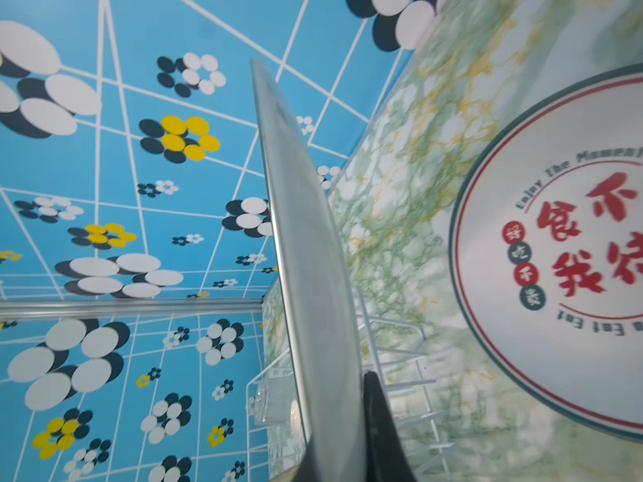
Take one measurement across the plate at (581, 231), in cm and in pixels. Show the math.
Actual size: about 20.0 cm
Opposite edges: (580, 82), (580, 422)
Size in pixels = 422 - 82 = 340 px
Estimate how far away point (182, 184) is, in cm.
52.4
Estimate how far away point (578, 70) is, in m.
0.20
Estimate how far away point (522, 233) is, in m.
0.22
